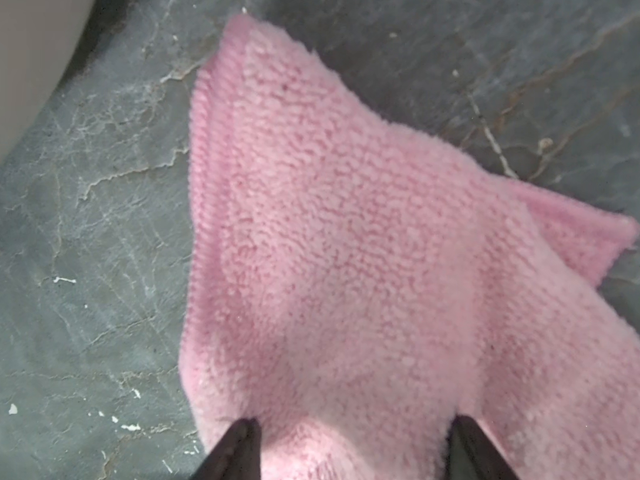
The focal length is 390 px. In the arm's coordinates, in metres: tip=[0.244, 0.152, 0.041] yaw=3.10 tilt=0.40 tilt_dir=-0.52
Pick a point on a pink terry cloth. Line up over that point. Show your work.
Pink terry cloth: pixel (393, 298)
Going straight down, the gripper lands at: (356, 437)
Offset right in the picture ≈ 0.006 m
Offset up in the picture ≈ 0.030 m
Picture right, in the arm's axes = (cos(yaw), sin(yaw)) = (cos(3.10), sin(3.10)) = (-0.999, 0.042)
Picture up, in the arm's axes = (-sin(yaw), cos(yaw)) = (-0.042, -0.999)
Move = offset right × picture right + offset up × picture up = 0.006 × (-0.999, 0.042) + 0.030 × (-0.042, -0.999) = (-0.007, -0.030) m
Goal = tip + move = (0.244, 0.152) + (-0.007, -0.030) = (0.237, 0.122) m
Length of the move = √((-0.007)² + (-0.030)²) = 0.031 m
Lined up to begin with (within 0.02 m)? 0.031 ≥ 0.02, so no
